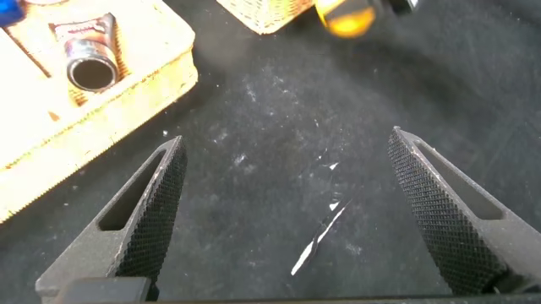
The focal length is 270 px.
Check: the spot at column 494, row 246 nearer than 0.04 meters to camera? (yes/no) no
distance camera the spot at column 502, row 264 0.065 meters, roughly.
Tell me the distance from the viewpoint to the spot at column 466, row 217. About 0.076 meters.
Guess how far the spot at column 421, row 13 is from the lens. I'd estimate 0.452 meters.
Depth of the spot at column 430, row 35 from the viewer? Looks like 0.431 meters.
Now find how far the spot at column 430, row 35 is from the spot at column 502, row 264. Approximately 0.470 meters.
